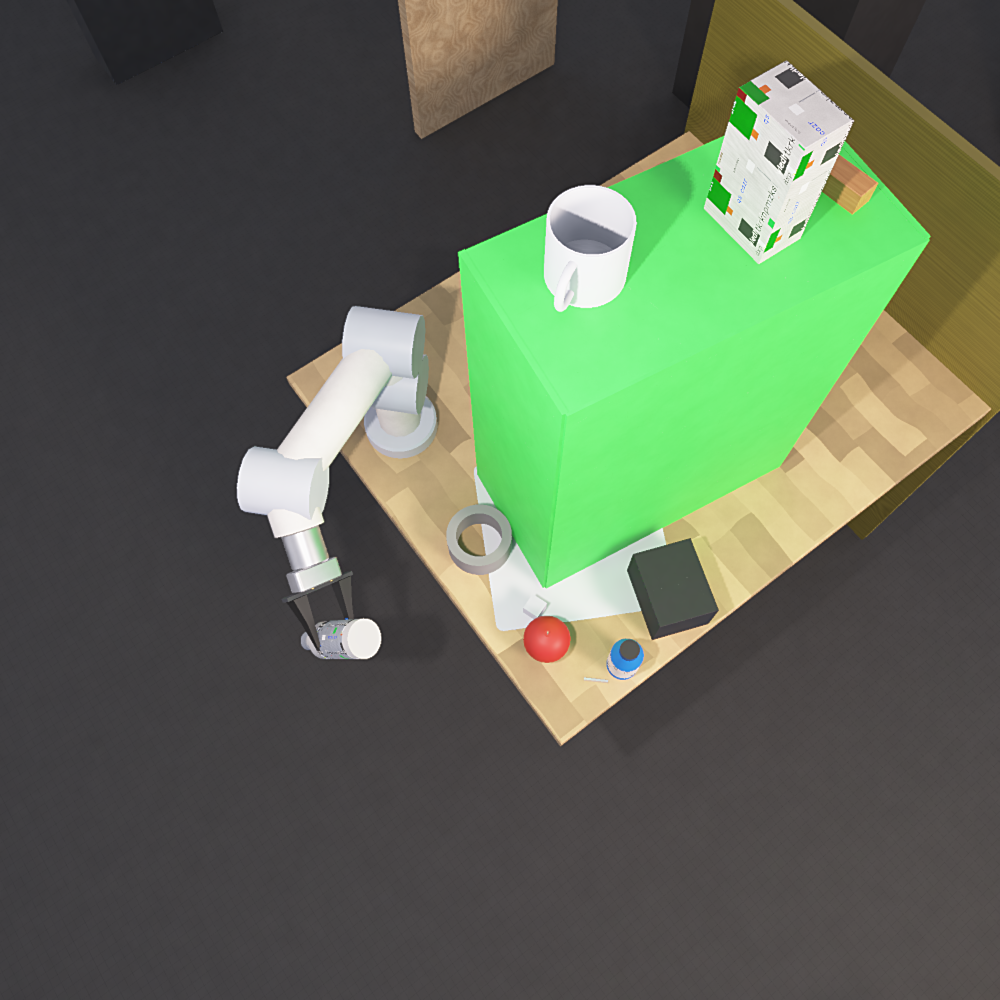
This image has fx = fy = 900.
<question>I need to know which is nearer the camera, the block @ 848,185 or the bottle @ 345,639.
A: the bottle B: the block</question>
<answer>B: the block</answer>
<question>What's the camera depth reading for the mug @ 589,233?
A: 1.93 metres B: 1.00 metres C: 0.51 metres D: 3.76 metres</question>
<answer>B: 1.00 metres</answer>
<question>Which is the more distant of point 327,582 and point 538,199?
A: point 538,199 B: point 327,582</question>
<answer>A: point 538,199</answer>
